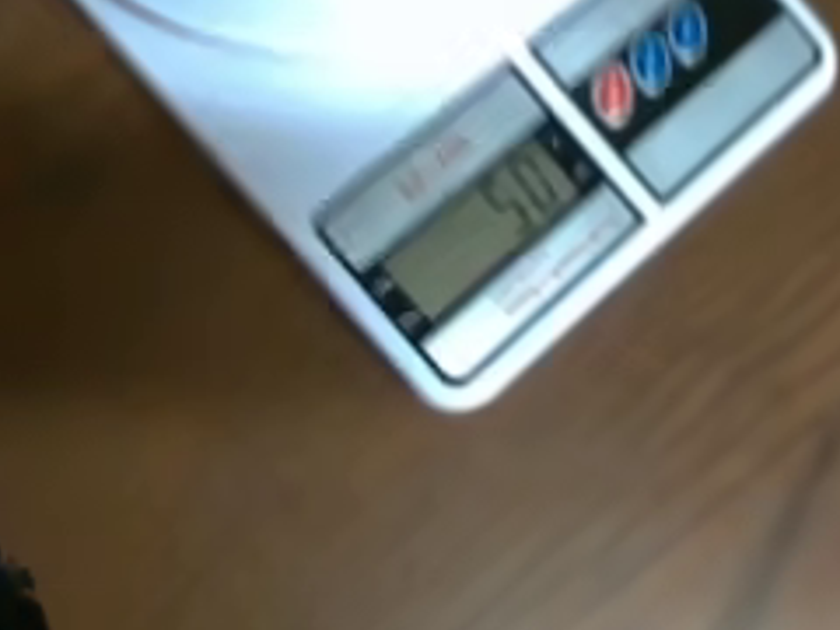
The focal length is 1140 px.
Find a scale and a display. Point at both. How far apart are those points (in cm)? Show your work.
Scale: at (488, 71), depth ≈ 29.4 cm
Display: at (488, 225), depth ≈ 28.7 cm
Difference in the image plane ≈ 4.0 cm
Depth difference = 29.4 - 28.7 = 0.7 cm
Total distance = sqrt(difference in the image plane^2 + depth difference^2) = sqrt(4.0^2 + 0.7^2) = 4.1 cm
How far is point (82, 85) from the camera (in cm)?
29.7
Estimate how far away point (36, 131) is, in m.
0.292
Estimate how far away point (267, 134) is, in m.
0.278
